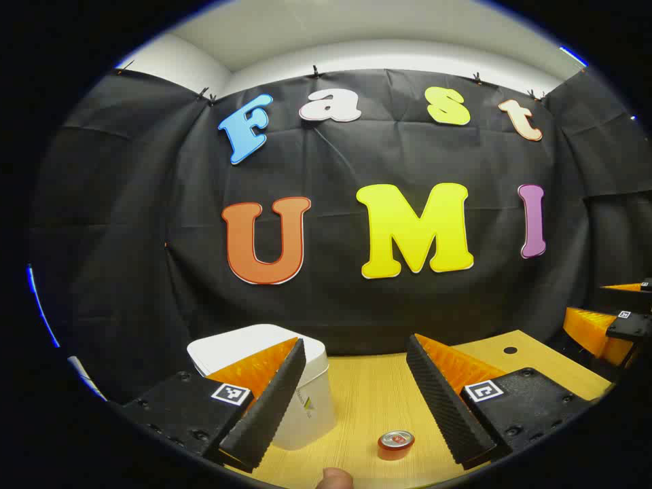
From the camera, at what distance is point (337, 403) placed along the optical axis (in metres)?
0.419

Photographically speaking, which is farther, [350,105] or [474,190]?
[350,105]

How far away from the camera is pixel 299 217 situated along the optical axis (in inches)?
25.34

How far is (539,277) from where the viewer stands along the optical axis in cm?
47.5

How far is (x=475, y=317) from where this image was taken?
54.6cm

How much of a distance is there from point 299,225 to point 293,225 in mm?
21

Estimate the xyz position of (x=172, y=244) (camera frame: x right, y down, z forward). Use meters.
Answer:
(-0.600, -0.002, 0.687)

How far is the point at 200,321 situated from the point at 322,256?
57.3cm

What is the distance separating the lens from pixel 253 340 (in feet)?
1.095

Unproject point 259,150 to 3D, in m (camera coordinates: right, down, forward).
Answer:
(-0.252, -0.384, 0.700)

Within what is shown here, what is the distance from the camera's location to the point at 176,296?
67.5 cm

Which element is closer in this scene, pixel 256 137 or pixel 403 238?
pixel 403 238

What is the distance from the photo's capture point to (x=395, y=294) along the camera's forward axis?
574 millimetres

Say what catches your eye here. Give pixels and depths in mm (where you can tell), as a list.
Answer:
- red pop can [396,443]
- light wooden table [368,394]: 445 mm
- white desktop bin [306,408]: 253 mm

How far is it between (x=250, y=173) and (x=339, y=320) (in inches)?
24.56

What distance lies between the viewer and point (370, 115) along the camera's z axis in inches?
25.04

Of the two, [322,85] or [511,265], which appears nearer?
[511,265]

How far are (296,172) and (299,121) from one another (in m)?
0.256
